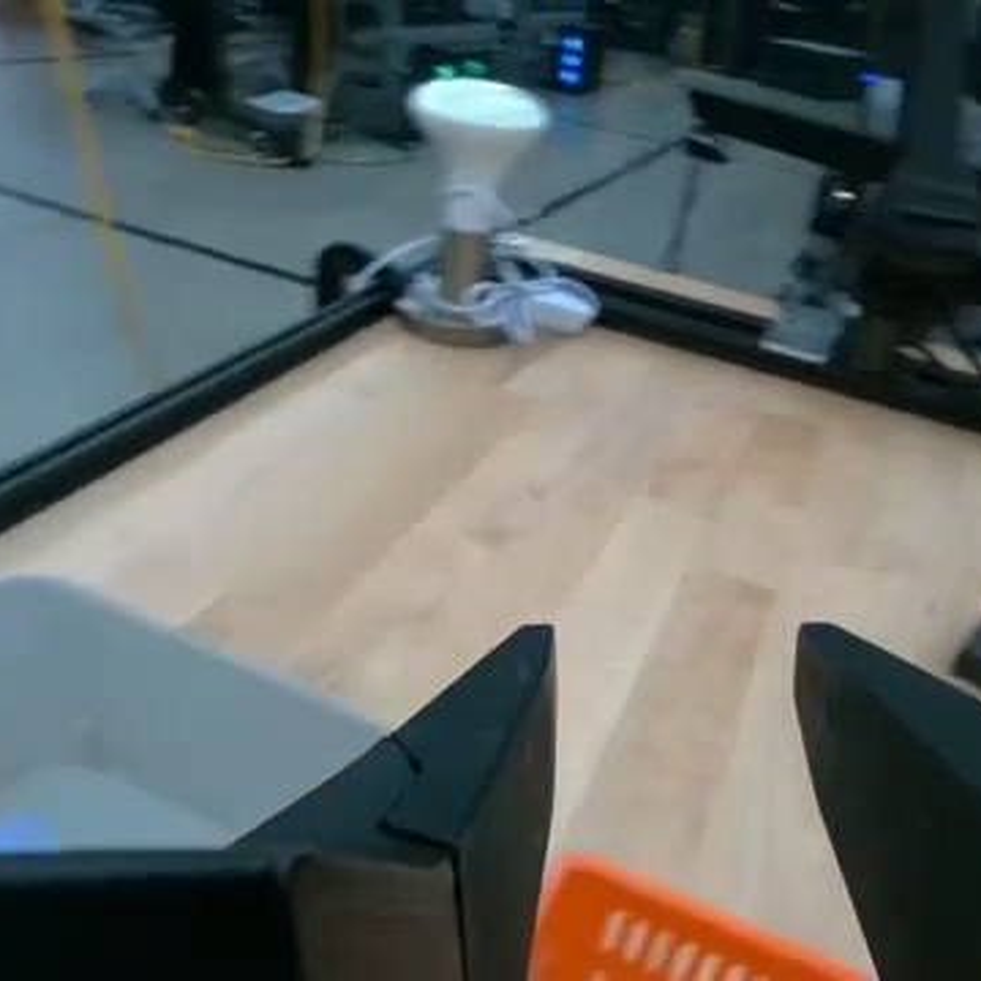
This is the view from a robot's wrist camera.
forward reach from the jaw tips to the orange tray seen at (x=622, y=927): 3.8 in
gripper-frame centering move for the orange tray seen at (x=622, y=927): 0.1 in to the left / 5.6 in down
